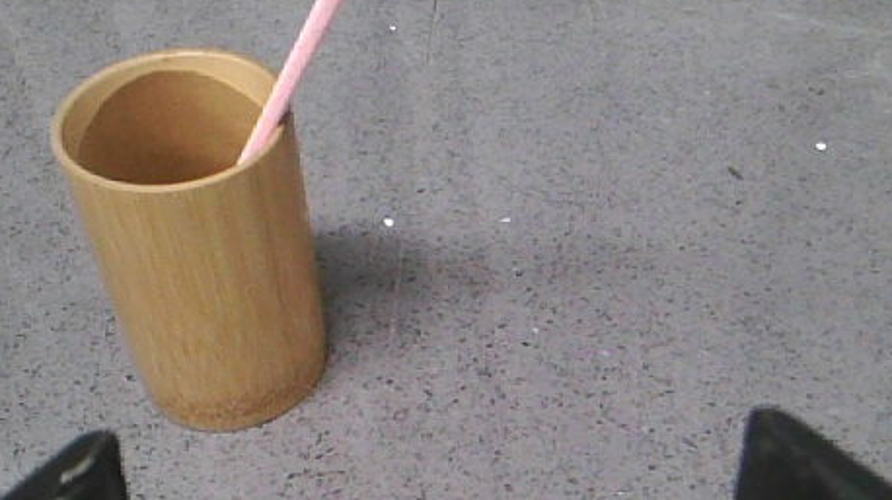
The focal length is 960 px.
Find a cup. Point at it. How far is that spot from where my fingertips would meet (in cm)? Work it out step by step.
Where the fingertips would meet: at (450, 493), depth: about 11.7 cm
Cup: at (201, 238), depth: about 30.8 cm
Ahead = object depth - fingertip depth = 30.8 - 11.7 = 19.1 cm
Right of the fingertips: about -7.5 cm
Down from the fingertips: about -2.9 cm
Distance = sqrt(ahead^2 + right^2 + down^2) = sqrt(19.1^2 + (-7.5)^2 + (-2.9)^2) = 20.7 cm
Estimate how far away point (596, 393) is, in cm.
39.5
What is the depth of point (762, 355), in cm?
40.9
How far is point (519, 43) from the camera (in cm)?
59.1
